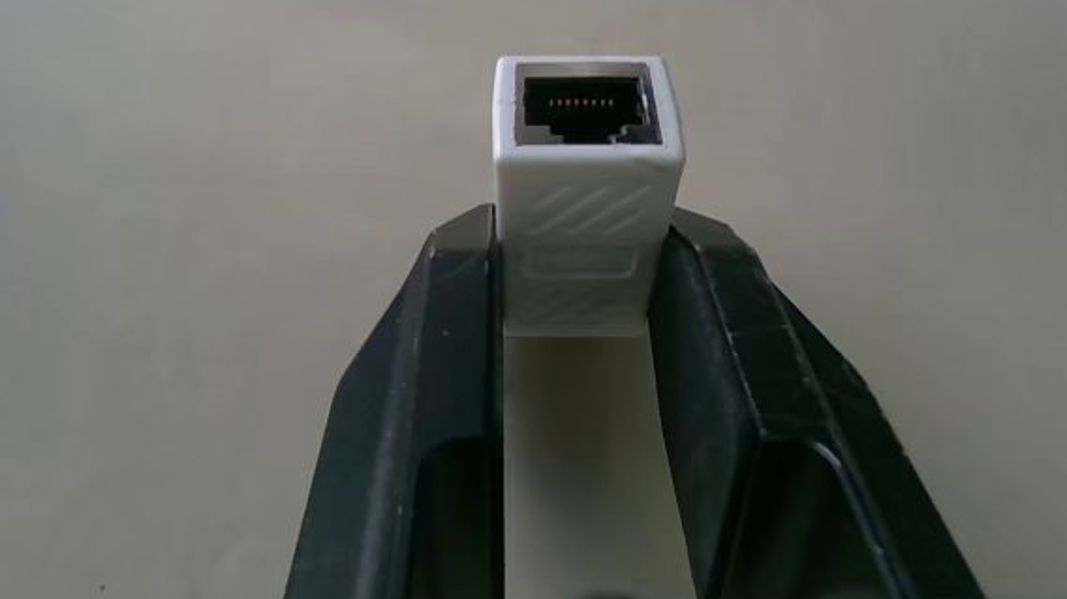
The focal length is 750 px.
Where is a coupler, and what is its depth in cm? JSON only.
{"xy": [583, 160], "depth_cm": 7.9}
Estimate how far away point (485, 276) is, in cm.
7.5
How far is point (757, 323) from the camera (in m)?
0.069
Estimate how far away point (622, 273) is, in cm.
9.0
